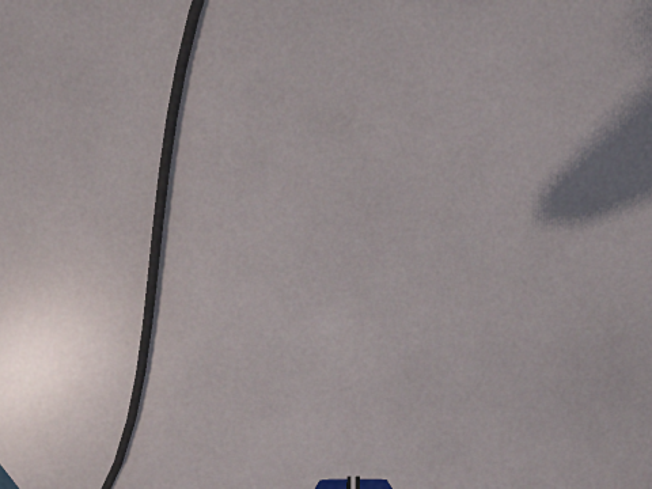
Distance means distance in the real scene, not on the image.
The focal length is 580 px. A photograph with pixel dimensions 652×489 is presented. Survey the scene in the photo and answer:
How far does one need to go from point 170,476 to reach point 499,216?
148 millimetres

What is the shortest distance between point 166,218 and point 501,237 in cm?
10.4

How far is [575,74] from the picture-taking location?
0.531 feet

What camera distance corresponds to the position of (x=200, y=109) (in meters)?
0.174

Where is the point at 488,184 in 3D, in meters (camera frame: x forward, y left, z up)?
(0.173, -0.049, 0.018)

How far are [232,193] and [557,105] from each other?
99 mm

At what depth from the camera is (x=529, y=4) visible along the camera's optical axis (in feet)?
0.518

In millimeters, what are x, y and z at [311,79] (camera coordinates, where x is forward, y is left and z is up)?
(169, 4, 48)

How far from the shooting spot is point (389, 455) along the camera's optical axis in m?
0.204

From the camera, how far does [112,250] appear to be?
190mm

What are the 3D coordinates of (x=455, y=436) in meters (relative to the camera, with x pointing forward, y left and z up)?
(0.200, -0.045, -0.066)

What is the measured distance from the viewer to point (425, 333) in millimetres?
189

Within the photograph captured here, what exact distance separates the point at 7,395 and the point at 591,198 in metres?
0.205

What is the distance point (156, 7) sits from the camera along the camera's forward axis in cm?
16.7

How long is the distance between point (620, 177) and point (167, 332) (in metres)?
0.151

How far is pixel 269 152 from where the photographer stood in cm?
17.6

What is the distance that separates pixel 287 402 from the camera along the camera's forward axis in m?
0.201
